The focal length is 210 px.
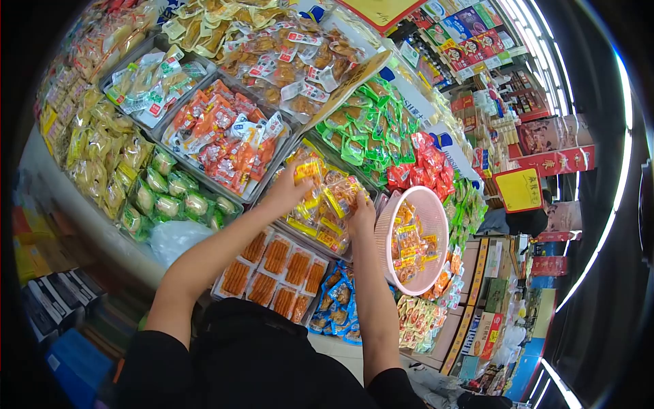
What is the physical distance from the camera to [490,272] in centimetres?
153.7

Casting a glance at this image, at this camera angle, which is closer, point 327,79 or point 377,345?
point 377,345

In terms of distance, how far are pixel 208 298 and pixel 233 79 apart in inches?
22.39

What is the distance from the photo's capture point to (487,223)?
2.362 m

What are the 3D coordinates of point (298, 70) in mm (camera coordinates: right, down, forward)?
(-90, -350, 425)

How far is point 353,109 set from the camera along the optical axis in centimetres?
49.6

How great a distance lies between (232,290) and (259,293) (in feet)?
0.241

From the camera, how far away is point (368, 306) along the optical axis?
38.6 centimetres

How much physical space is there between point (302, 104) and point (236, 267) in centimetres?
44.0

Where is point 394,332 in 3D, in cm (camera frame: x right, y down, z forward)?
(11.6, 23.4, 35.2)

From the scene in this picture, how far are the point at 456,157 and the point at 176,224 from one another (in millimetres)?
935

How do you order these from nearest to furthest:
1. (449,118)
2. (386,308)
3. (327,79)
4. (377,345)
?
(377,345) → (386,308) → (327,79) → (449,118)

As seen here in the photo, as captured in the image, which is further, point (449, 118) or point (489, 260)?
point (489, 260)

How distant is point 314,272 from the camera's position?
0.601 metres

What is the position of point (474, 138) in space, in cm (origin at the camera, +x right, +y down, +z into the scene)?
(179.9, -96.2, 215.0)

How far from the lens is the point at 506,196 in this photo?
711 mm

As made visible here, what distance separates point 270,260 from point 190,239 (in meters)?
0.212

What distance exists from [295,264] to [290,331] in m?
0.210

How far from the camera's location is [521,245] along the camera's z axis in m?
3.000

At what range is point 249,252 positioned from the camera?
503 millimetres

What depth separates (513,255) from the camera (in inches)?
125.78

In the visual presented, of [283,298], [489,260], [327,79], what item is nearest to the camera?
[327,79]
